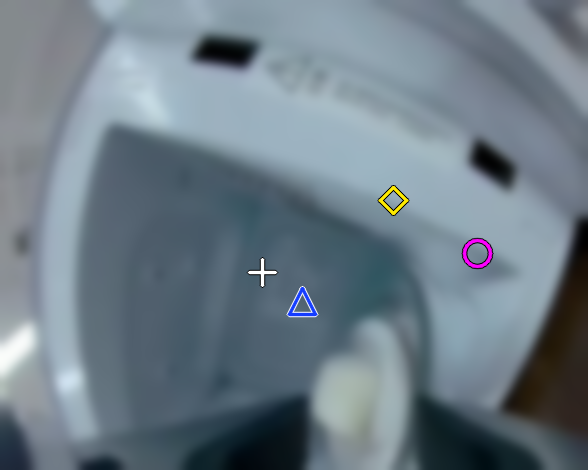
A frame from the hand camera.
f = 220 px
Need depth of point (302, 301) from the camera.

Around 31.7 cm.

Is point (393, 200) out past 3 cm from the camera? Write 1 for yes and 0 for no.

1

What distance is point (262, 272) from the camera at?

It's about 32.3 cm away.

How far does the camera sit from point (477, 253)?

Its depth is about 6.9 cm.

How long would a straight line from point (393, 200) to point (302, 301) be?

That's roughly 27.8 cm.

